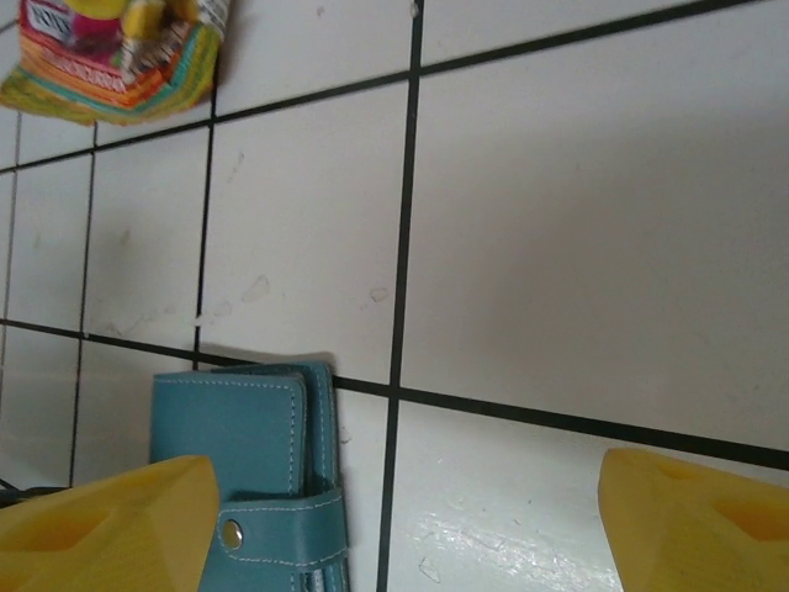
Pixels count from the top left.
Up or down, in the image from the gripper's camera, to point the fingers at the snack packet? up
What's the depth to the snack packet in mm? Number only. 177
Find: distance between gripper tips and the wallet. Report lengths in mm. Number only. 84
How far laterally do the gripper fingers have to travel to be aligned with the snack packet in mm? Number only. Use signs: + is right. -101
